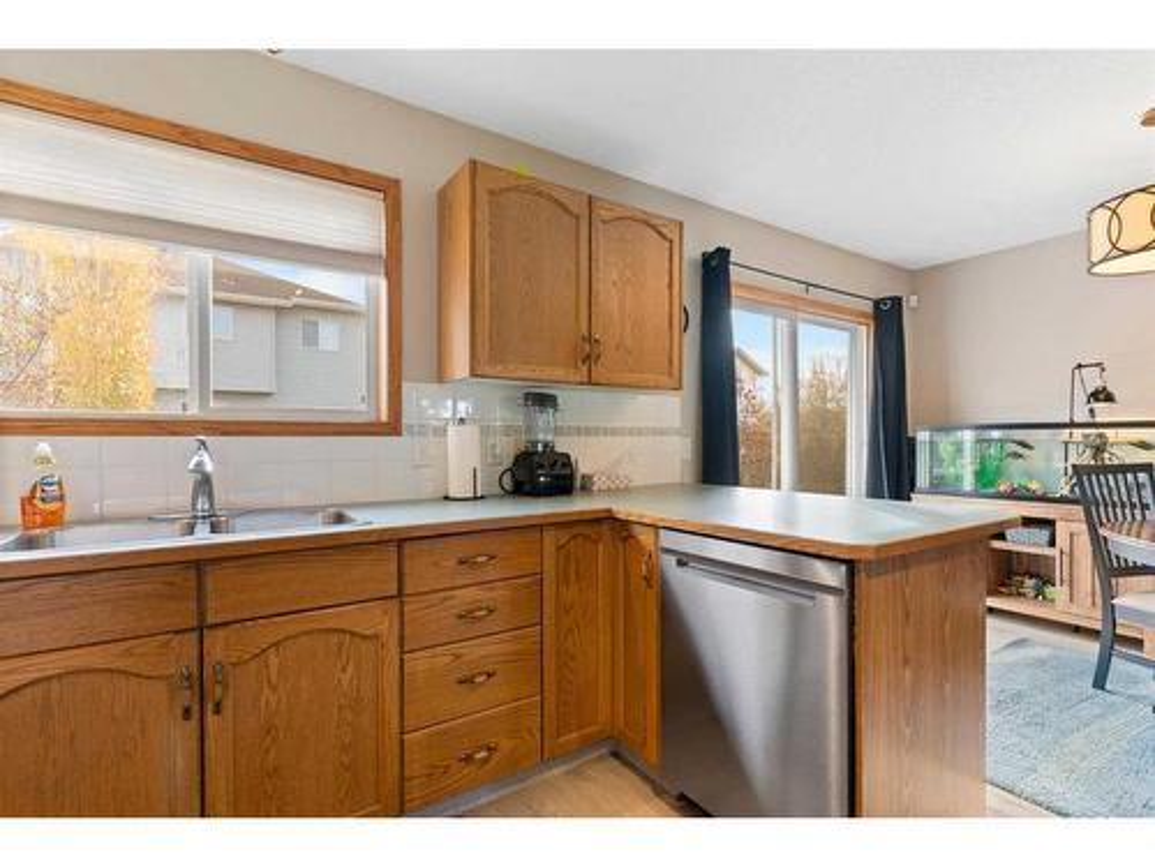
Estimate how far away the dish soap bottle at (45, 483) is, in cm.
143.8
